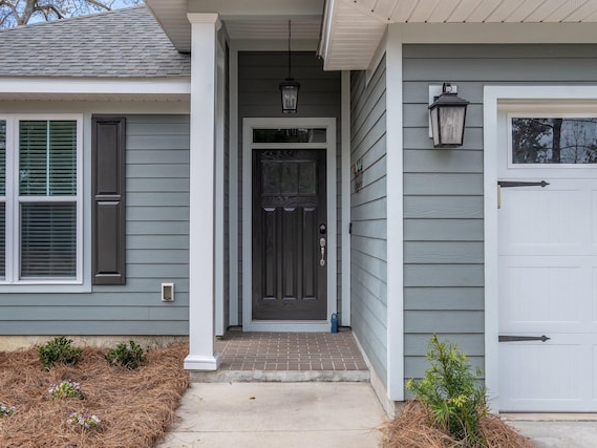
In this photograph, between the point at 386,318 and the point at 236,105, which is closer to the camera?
the point at 386,318

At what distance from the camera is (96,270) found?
440cm

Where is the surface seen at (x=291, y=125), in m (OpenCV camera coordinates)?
(-0.07, -0.99, 5.01)

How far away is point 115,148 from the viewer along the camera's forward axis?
14.5ft

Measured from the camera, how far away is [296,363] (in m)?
3.83

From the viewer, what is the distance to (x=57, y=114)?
4.39m

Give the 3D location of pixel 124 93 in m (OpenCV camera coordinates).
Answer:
(-1.46, -1.09, 4.14)

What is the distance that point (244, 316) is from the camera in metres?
4.92

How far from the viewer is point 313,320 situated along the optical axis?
5023 millimetres

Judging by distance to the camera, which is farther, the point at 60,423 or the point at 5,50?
the point at 5,50

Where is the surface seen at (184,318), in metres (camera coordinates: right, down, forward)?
(-1.03, 0.85, 4.47)

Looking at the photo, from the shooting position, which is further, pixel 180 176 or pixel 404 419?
pixel 180 176

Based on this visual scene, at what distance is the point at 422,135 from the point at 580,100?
99 centimetres

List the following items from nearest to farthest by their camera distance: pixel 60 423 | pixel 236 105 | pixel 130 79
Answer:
pixel 60 423
pixel 130 79
pixel 236 105

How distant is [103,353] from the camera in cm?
429

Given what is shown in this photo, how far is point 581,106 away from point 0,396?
4.14m

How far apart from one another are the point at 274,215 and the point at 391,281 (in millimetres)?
2270

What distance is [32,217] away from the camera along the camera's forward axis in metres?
4.40

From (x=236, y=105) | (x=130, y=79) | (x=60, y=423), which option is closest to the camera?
(x=60, y=423)

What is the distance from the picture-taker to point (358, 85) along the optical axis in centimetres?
437

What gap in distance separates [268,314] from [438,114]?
2872 millimetres

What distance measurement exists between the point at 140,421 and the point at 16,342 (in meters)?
2.28

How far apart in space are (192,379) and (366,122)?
7.59 ft
